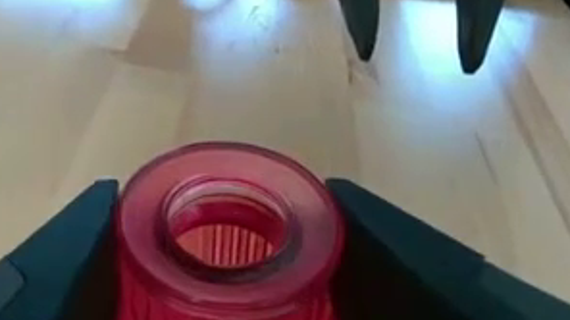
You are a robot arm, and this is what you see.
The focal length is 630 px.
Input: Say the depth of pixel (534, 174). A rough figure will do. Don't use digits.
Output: fourteen inches
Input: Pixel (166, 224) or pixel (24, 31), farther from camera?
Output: pixel (24, 31)
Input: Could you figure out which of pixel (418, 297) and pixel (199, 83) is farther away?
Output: pixel (199, 83)
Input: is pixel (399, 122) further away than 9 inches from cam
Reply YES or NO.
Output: YES
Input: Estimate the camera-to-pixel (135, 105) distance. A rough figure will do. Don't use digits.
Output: thirteen inches
